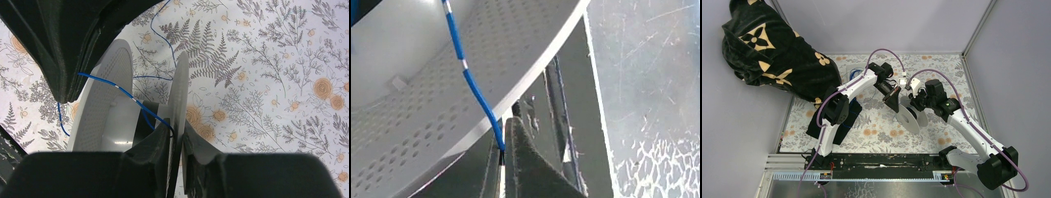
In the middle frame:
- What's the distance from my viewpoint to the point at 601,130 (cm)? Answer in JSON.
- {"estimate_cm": 46.9}
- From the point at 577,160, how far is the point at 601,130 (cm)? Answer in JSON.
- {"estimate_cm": 5.4}
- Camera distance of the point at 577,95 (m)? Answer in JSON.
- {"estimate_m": 0.443}
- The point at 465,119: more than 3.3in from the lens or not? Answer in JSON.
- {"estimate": true}
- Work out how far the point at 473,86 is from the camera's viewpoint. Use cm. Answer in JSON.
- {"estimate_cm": 12.0}
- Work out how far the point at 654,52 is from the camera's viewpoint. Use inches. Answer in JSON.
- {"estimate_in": 22.7}
